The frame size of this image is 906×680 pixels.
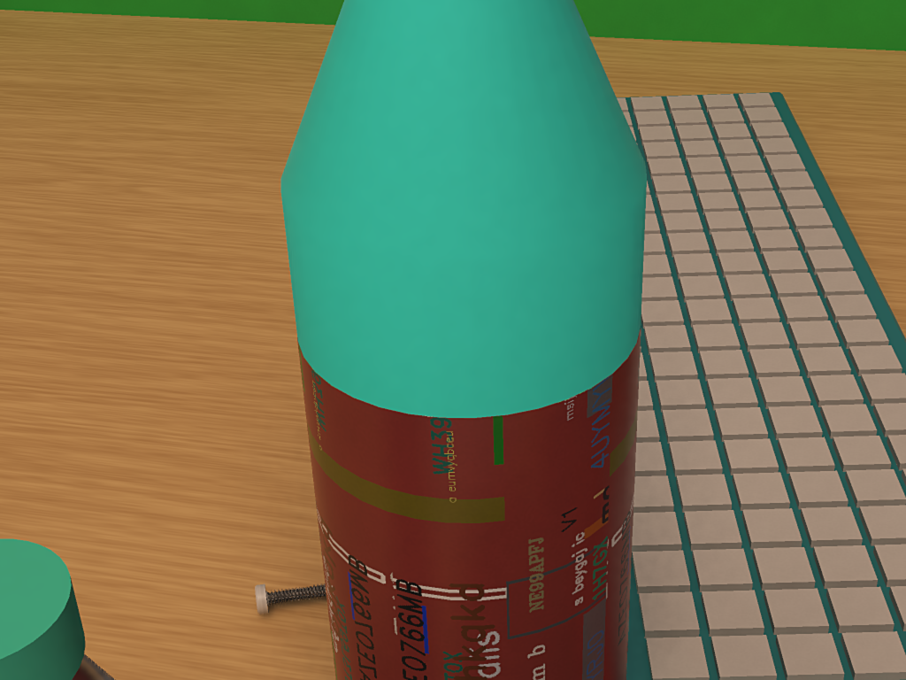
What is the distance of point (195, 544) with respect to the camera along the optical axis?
48.5 centimetres

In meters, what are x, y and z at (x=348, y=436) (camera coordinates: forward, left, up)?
(0.296, 0.022, -0.020)

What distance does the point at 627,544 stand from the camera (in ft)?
1.08

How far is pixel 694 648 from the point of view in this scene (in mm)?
408

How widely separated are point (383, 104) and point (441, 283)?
35mm

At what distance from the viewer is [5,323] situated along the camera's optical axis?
24.15 inches

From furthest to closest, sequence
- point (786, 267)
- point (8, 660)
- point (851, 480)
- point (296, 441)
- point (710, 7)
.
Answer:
point (710, 7), point (786, 267), point (296, 441), point (851, 480), point (8, 660)

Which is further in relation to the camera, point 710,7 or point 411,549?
point 710,7

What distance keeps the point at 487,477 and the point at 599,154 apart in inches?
2.75

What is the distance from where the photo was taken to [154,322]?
24.00 inches

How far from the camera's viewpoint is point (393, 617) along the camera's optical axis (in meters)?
0.32

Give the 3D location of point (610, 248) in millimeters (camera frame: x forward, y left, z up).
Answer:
(275, -31, 18)

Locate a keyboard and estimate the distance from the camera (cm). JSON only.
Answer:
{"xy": [761, 412], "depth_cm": 51.0}

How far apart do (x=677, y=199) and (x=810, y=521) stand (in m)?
0.23

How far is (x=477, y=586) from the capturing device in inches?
12.00

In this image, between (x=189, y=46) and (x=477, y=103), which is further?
(x=189, y=46)

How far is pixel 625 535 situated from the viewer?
0.33 m

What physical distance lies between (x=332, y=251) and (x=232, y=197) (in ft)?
1.48
